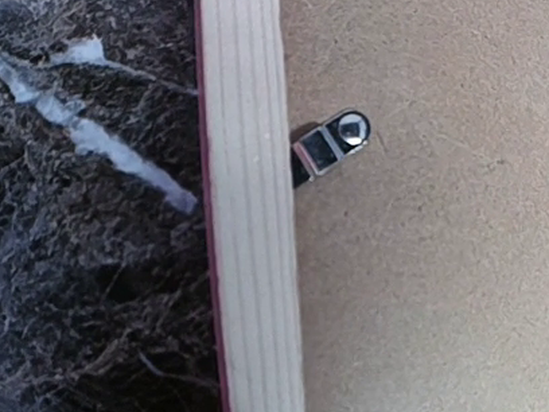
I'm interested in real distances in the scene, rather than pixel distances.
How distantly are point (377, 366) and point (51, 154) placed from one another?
0.086 m

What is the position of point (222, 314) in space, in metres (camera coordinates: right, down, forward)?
(-0.010, 0.021, 0.086)

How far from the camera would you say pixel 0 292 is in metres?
0.087

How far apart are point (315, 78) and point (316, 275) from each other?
1.66 inches

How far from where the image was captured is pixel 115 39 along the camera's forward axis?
0.300ft

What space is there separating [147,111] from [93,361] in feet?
0.181

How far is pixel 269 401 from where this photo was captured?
0.085 meters

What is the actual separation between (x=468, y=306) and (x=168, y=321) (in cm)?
7.1

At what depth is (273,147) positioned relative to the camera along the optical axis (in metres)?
0.090

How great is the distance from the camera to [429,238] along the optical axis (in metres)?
0.102

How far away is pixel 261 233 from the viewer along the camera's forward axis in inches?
3.49

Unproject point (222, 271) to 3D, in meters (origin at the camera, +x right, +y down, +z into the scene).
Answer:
(-0.010, 0.012, 0.087)

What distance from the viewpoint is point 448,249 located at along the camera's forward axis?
10.3 centimetres

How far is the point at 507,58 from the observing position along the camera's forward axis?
106 millimetres

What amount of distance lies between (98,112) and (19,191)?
24 millimetres

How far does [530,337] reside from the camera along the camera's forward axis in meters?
0.108

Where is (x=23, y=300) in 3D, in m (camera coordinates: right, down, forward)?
(-0.054, 0.020, 0.088)
